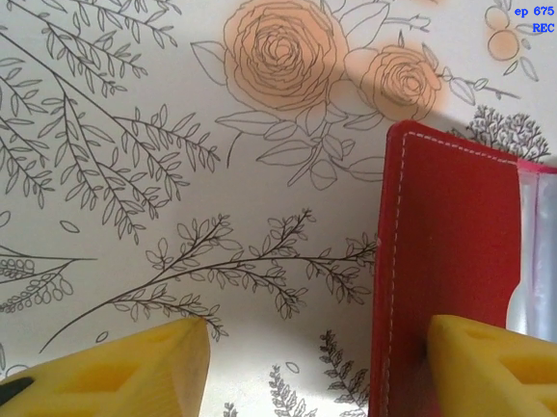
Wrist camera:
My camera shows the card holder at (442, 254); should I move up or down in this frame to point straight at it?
Up.
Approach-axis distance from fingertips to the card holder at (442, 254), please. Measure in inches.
Approximately 0.7 in.
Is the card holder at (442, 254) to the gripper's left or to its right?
Right.
